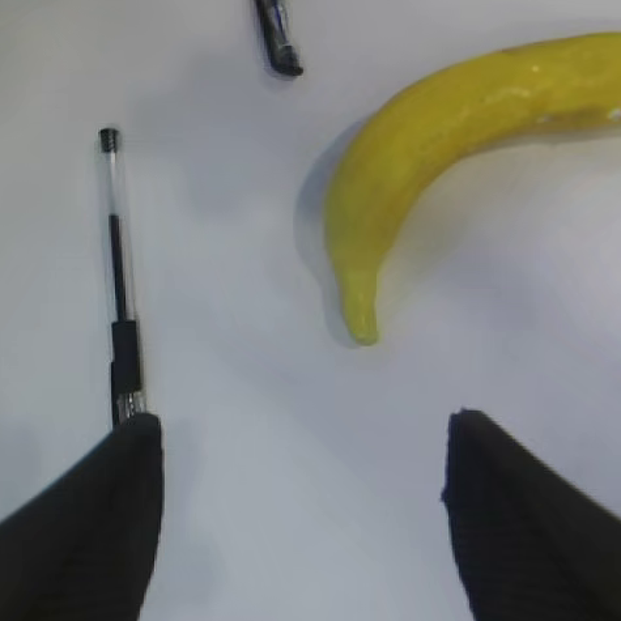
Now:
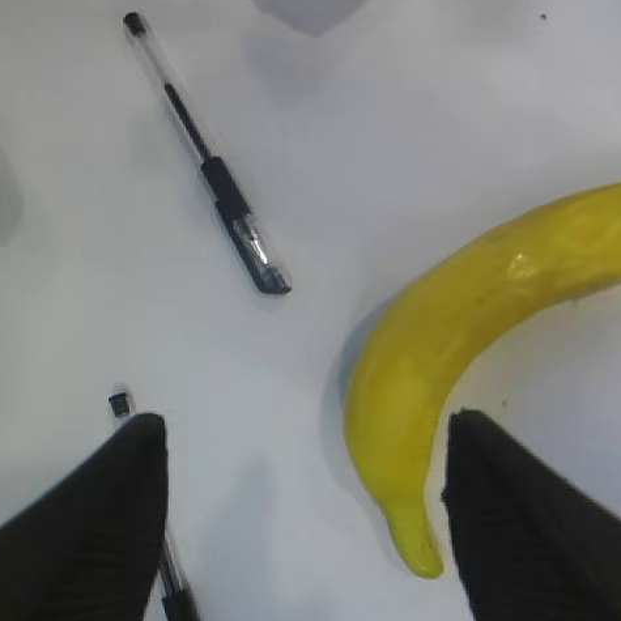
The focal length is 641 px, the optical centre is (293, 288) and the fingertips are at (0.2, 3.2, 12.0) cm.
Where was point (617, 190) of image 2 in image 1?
out of view
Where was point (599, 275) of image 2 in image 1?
[587, 105]
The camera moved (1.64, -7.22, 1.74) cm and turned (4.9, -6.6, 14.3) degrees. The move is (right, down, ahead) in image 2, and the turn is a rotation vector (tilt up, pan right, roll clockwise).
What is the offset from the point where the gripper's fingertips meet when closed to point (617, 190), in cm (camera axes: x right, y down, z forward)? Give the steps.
In image 1: out of view, so can't triangulate
Estimated depth ≈ 22.4 cm
Right of the camera = (x - centre x) × depth / focal length = (617 - 293) × 22.4 / 641 = 11.3 cm
Down from the camera = (y - centre y) × depth / focal length = (190 - 288) × 22.4 / 641 = -3.4 cm
Offset = (right, down, depth) - fingertips = (11.3, -3.4, 22.4) - (0.2, 3.2, 12.0) = (11.1, -6.6, 10.4) cm
Would the fingertips close on that exact spot? no
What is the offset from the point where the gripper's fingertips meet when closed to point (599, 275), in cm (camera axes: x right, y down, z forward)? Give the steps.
In image 1: (587, 105)
Lens distortion: small
With the camera's turn undone = (587, 105) rotated by (-4.9, 6.6, -14.3) degrees = (621, 76)
Disparity in y = 76 - 275 = -199 px
Pixels from centre = 76 - 288 = -212 px
Depth = (focal length × move down - pixels from centre × move ahead) / disparity = (641 × (-7.22) - (-212) × 1.74) / (-199) = (-4628.02 - (-368.88)) / (-199) = -4259.14 / (-199) = 21.4 cm
Right of the camera = (x - centre x) × depth / focal length = (599 - 293) × 21.4 / 641 = 10.2 cm
Down from the camera = (y - centre y) × depth / focal length = (275 - 288) × 21.4 / 641 = -0.4 cm
Offset = (right, down, depth) - fingertips = (10.2, -0.4, 21.4) - (0.2, 3.2, 12.0) = (10.0, -3.6, 9.4) cm
Would the fingertips close on that exact spot? no
